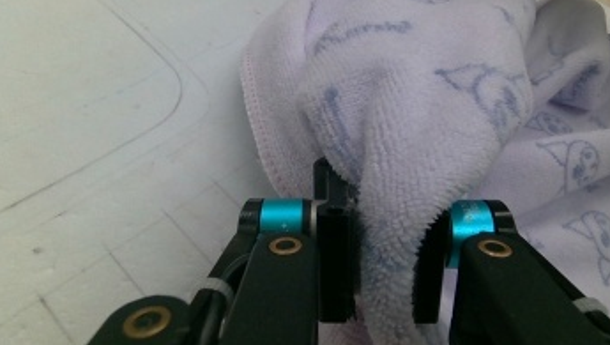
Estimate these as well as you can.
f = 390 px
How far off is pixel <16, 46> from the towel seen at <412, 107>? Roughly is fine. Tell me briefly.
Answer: Around 164 millimetres, point to point.
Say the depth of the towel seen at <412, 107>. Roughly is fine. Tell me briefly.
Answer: Estimated at 90 millimetres.
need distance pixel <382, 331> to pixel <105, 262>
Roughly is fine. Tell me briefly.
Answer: Straight line: 84 millimetres.
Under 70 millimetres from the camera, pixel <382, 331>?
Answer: no
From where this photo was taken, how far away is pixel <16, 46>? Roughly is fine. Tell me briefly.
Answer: Around 162 millimetres.
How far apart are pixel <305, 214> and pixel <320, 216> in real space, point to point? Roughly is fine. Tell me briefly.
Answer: The distance is about 4 millimetres.
